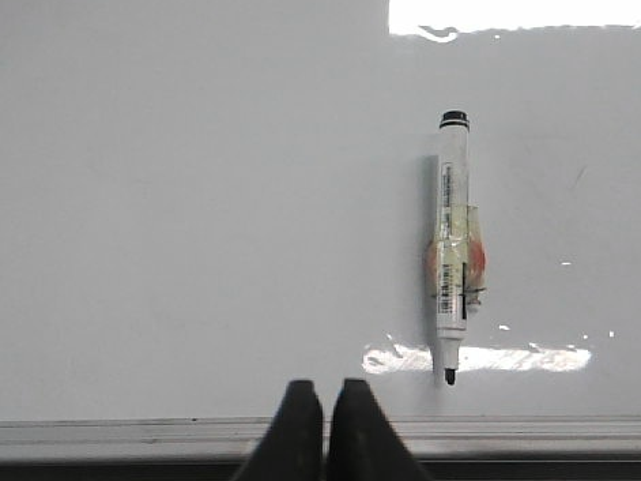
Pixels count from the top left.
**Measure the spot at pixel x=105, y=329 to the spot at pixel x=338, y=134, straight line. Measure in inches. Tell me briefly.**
Just about 6.3 inches.

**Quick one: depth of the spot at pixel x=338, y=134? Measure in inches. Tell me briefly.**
Close to 14.5 inches.

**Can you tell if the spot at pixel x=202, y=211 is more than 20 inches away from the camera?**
no

